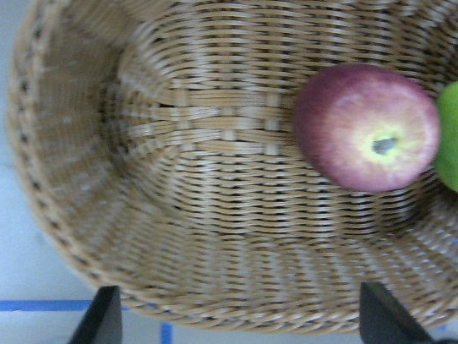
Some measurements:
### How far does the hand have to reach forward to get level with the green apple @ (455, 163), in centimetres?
Close to 7.7 cm.

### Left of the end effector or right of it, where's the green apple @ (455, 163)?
Should be right.

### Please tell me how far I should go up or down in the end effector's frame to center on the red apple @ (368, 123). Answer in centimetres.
The gripper's vertical error to the red apple @ (368, 123), expressed in its own frame, is 6.8 cm up.

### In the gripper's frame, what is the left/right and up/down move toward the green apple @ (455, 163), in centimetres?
Move the gripper 13.4 cm to the right and 4.4 cm up.

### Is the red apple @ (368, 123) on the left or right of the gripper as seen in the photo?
I'm going with right.

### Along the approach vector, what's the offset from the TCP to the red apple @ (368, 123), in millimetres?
About 51 mm, forward only.

